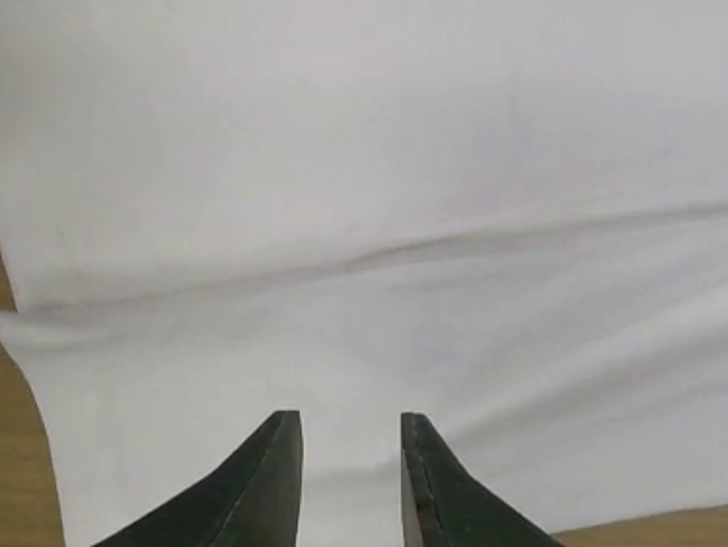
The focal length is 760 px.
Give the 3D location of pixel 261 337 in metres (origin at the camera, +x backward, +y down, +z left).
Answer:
(-0.251, 0.021, 0.033)

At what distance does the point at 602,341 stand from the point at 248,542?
0.18m

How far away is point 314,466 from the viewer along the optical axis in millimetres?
257

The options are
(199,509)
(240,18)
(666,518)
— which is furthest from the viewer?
(666,518)

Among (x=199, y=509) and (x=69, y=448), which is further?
(x=69, y=448)

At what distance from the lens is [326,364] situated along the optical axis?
0.25m

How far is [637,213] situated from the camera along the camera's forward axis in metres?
0.24

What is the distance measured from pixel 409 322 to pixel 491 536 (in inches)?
6.51

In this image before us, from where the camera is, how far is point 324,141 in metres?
0.24

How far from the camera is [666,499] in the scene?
0.26 m

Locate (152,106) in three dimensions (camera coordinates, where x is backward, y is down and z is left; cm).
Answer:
(-24.0, -5.1, 6.5)

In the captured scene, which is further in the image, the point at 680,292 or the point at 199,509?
the point at 680,292

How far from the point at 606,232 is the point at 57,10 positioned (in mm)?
182

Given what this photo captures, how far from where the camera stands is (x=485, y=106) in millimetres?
238

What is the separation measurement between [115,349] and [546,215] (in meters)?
0.15

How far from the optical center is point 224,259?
0.25 metres

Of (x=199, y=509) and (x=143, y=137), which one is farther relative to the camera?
(x=143, y=137)

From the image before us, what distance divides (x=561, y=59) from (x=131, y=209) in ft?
0.46

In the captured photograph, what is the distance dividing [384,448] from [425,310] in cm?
5.0

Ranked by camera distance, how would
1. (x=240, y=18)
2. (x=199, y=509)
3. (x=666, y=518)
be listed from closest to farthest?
(x=199, y=509) < (x=240, y=18) < (x=666, y=518)

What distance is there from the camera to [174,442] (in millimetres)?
258

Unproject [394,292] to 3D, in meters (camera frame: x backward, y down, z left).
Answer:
(-0.247, 0.007, -0.010)

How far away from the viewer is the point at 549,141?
23.9cm
